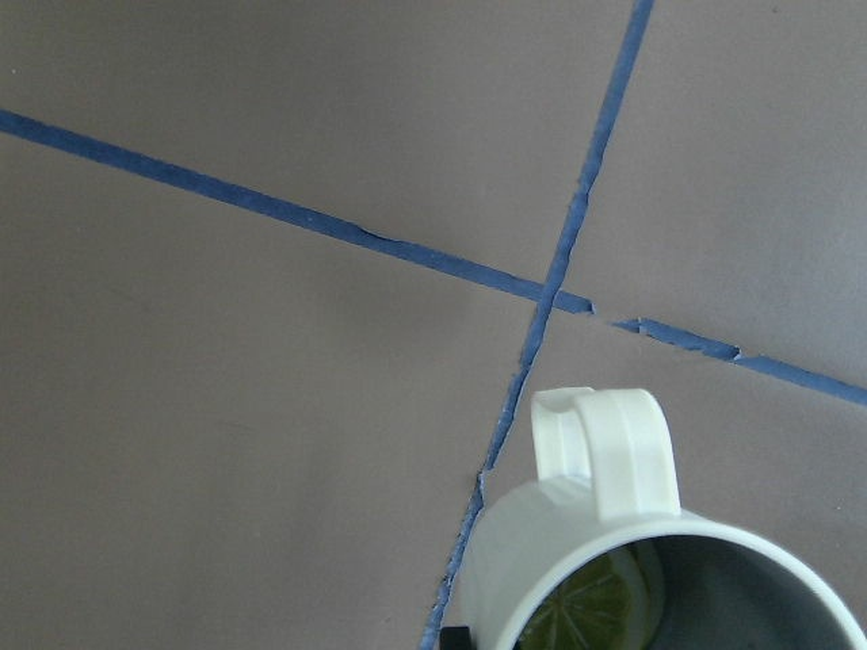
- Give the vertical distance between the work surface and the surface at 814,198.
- Approx. 0.0 cm.
